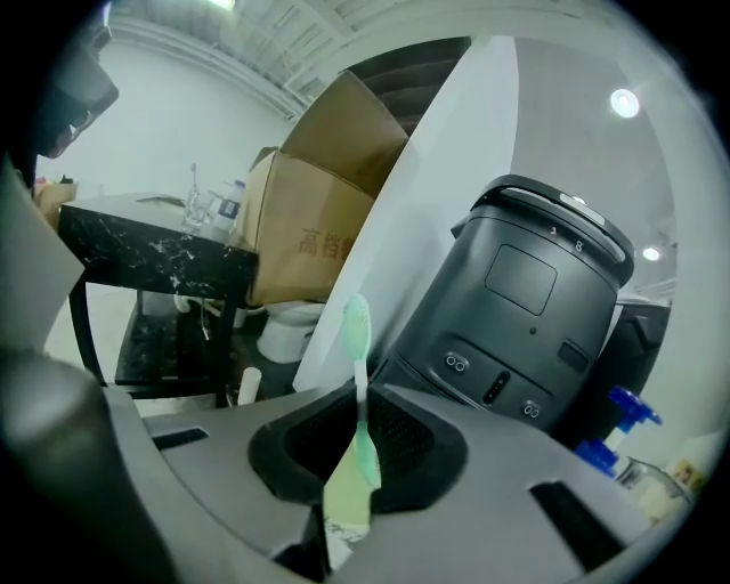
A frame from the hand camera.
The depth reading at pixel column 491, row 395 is 33 cm.
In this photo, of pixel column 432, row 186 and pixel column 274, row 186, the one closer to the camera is pixel column 274, row 186.
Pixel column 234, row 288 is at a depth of 42 cm.
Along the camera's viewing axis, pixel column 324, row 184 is 50 cm out.
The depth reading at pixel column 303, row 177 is 44 cm.
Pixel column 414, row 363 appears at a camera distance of 46 cm.
